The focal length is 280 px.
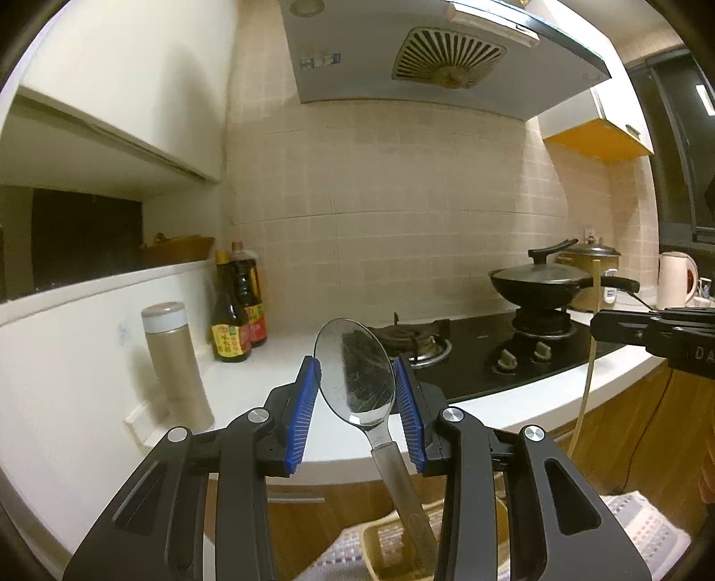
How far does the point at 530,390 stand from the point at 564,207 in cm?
91.7

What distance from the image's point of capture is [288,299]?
2.733 ft

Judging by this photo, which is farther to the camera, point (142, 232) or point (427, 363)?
point (142, 232)

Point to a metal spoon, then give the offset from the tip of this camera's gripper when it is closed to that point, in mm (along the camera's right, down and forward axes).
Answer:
[355,371], offset (-1, 1, -5)

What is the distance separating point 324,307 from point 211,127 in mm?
667

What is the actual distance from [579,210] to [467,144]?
624 mm

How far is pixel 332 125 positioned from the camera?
754 millimetres

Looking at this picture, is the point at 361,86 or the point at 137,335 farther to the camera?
the point at 361,86

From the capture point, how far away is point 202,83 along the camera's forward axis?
49.4 centimetres

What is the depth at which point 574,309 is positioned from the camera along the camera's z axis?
78.1 cm

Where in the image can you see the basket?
[380, 550]

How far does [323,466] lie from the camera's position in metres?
0.29

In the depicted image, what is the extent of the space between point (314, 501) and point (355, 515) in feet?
0.24

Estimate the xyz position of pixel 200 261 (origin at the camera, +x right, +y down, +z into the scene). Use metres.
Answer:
(-0.394, -0.084, 0.604)

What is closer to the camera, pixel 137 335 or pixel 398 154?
pixel 137 335

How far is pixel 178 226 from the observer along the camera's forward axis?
0.73 metres

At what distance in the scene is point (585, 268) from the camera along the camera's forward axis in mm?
712

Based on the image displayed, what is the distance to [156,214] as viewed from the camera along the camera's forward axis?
2.347 feet

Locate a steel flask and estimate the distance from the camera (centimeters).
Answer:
[177, 362], 30.4 centimeters

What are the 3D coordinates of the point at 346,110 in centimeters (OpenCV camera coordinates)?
(-3.8, -60.1, 74.8)
